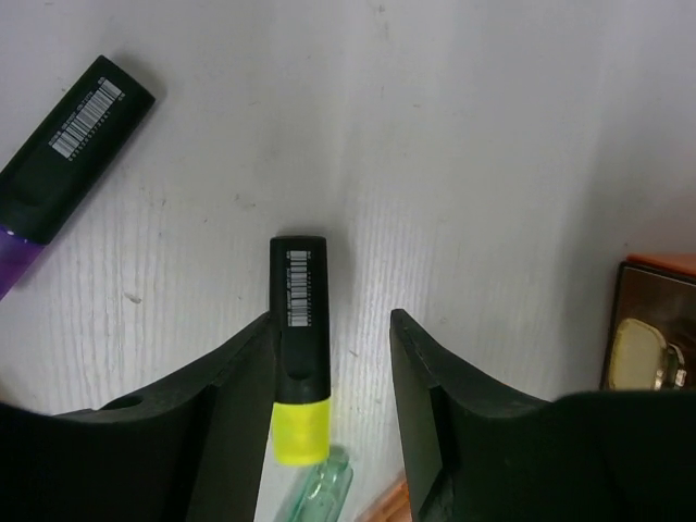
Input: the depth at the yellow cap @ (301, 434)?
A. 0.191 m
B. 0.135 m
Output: A
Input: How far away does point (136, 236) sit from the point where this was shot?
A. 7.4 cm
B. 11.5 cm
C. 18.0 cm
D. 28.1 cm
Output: C
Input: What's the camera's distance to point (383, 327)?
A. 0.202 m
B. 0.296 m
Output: A
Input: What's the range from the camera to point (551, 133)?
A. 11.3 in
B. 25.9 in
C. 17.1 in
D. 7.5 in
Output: D
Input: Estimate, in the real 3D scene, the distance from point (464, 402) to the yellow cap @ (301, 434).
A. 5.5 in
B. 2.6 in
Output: A
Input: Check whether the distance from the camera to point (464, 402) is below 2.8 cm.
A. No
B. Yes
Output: A
